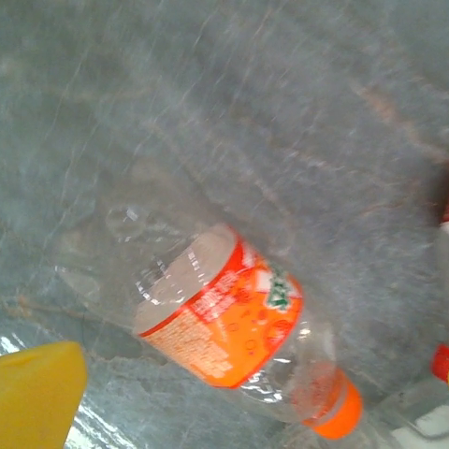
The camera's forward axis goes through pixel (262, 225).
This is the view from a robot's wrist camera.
Give the coordinates of the orange-label bottle relative to where the fingertips meet when the gripper is closed, in inches, camera axes x right, y down, z forward. (-0.4, 0.1, 1.6)
